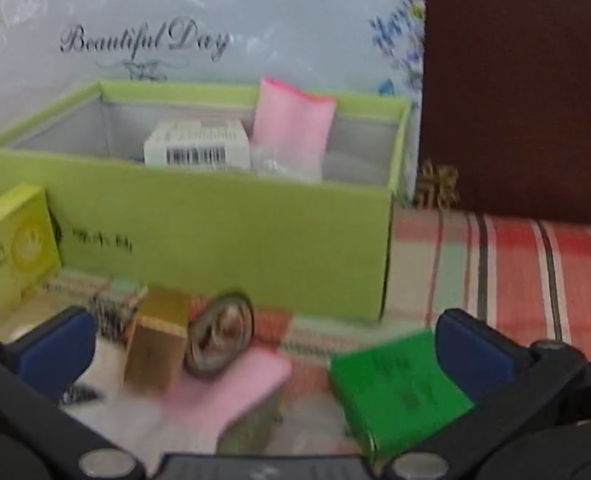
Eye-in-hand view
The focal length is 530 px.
**Give the depth of the spot at pixel 512,81 relative to the camera. Answer in cm.**
37.7 cm.

**Of the two, the spot at pixel 185,251 and the spot at pixel 428,407, which one is farther back?**
I think the spot at pixel 185,251.

**Which is farther from the spot the photo was taken from, the spot at pixel 97,413 or the spot at pixel 23,273?**
Farther: the spot at pixel 23,273

**When you look at this picture and think about how far things are from the camera, which would you say is nearer, the spot at pixel 220,184 or the spot at pixel 478,22?**
The spot at pixel 220,184, I think.

**Not the pixel distance, the real one: how far is the spot at pixel 23,273 from the spot at pixel 478,22? Answer in cm.**
37.0 cm

**Measure how far the spot at pixel 220,184 and the spot at pixel 97,413 are from each other. Answer in cm.**
~13.5 cm

